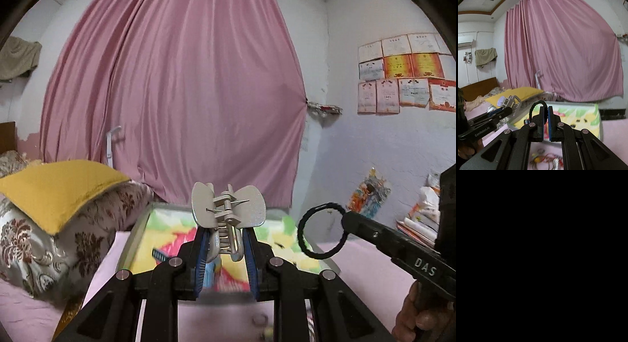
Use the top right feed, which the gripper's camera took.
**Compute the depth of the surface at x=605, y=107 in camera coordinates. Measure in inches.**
Maybe 41.9 inches.

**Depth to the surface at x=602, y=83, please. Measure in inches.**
About 39.8 inches from the camera.

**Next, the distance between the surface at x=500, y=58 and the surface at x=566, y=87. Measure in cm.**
My estimate is 209.7 centimetres.

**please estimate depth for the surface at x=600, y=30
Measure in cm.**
I'd say 76.3 centimetres.

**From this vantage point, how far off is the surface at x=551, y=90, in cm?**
Maybe 147.6 centimetres.

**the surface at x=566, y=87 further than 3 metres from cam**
No.

